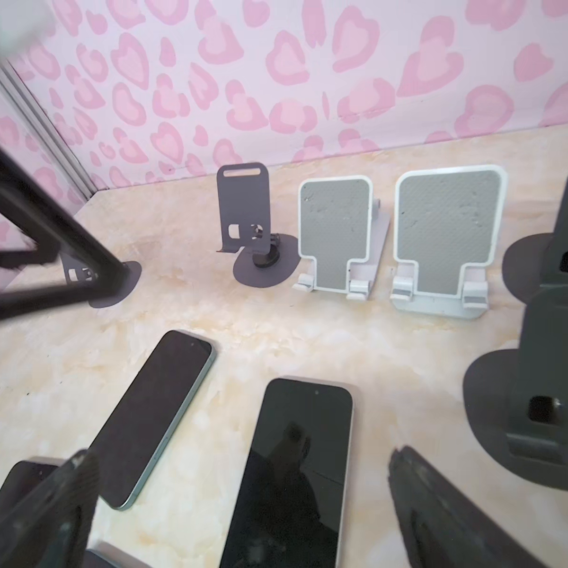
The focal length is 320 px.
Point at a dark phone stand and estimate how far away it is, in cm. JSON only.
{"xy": [277, 263], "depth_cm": 37.0}
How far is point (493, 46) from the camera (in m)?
0.352
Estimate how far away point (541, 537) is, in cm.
16.6
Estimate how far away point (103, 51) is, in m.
0.533
